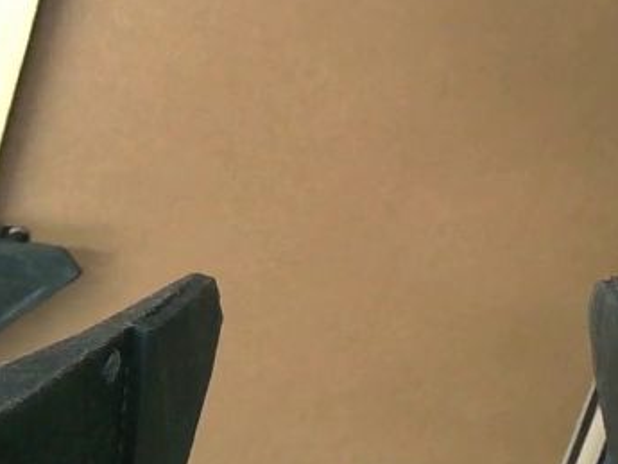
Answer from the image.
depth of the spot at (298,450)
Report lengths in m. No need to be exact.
0.36 meters.
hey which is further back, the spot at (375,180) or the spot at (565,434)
The spot at (565,434).
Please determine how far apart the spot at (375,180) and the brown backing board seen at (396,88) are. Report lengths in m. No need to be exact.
0.04 meters.
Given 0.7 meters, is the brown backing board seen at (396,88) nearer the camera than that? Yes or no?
Yes.
